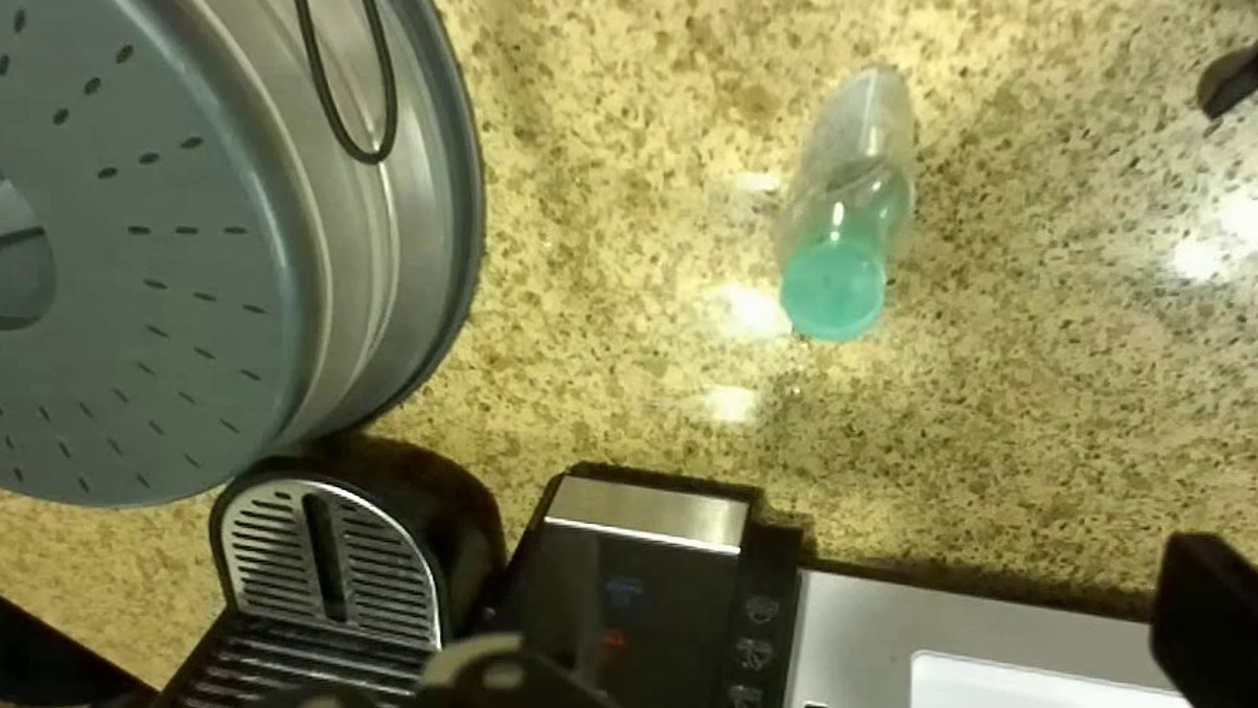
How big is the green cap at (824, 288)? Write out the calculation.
True size: about 2.2 cm
Endpoints: (781, 288), (885, 288)
Size in the image = 885 - 781 = 104 px
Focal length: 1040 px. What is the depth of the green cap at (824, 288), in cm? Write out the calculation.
Depth = focal length * true size / size in the image = 1040 * 2.2 / 104 = 22.0 cm
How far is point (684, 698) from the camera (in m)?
0.311
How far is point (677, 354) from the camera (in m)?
0.377
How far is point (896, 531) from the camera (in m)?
0.407
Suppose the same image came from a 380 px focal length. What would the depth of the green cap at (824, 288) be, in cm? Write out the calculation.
Depth = focal length * true size / size in the image = 380 * 2.2 / 104 = 8.0 cm
